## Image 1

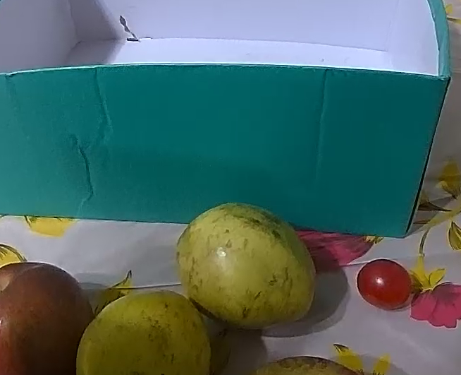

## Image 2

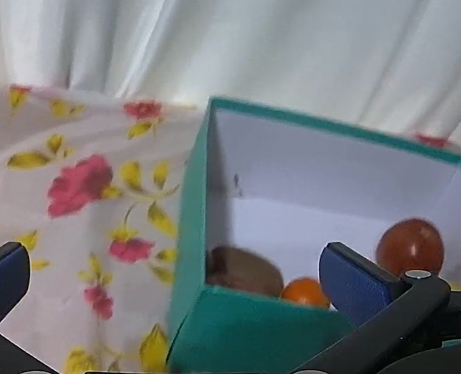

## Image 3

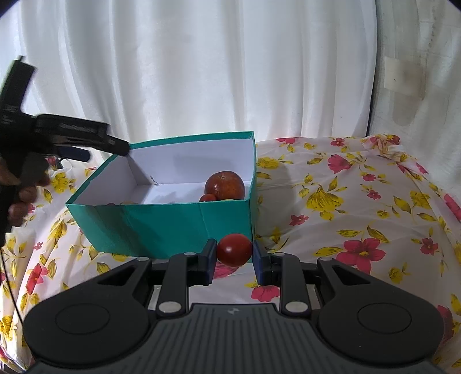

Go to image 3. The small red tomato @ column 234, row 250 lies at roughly 126 mm from the camera.
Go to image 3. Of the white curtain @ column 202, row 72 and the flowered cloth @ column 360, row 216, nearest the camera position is the flowered cloth.
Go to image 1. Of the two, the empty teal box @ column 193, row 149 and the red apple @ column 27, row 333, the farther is the empty teal box.
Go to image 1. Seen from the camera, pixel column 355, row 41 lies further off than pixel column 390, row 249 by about 139 mm.
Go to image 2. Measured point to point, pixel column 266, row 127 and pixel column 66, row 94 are 229 mm apart.
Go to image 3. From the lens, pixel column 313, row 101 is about 506 mm away.
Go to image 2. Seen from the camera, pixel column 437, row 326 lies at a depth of 91 mm.
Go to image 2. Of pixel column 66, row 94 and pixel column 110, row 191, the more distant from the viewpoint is pixel column 66, row 94.
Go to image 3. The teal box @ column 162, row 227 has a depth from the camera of 252 mm.
